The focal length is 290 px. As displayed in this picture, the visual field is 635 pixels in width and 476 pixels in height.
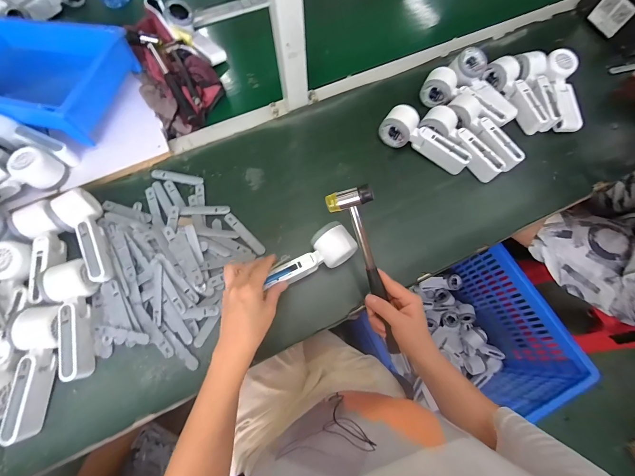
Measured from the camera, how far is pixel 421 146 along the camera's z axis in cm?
53.8

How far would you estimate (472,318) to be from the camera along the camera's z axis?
3.561 feet

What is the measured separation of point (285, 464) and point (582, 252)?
2.756 ft

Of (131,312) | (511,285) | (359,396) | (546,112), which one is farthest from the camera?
(511,285)

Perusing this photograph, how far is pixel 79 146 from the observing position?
50.9 centimetres

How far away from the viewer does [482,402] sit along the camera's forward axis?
39.6 centimetres

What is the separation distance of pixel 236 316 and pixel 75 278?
0.27 m

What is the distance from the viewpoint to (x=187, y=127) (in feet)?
1.85

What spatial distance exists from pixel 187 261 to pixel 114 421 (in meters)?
0.24

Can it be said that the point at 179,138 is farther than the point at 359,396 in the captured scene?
Yes

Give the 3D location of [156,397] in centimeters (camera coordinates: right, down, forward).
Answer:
(-23.1, 22.9, 41.6)

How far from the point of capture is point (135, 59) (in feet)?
1.90

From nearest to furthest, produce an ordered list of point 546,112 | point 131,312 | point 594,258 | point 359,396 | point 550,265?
point 359,396, point 131,312, point 546,112, point 594,258, point 550,265

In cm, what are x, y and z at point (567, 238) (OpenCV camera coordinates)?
(62.8, 0.2, 73.0)

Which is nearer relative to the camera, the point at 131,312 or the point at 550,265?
the point at 131,312

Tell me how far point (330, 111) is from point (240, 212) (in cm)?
27.2

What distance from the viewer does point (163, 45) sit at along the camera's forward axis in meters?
0.64

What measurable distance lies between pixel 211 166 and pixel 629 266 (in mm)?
930

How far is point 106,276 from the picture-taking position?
44.6 centimetres

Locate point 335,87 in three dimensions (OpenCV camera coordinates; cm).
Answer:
(4.1, -34.2, 65.7)

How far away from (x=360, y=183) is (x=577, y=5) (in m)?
0.74

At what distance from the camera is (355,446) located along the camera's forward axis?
0.28 m

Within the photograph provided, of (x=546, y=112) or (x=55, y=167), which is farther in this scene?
(x=546, y=112)
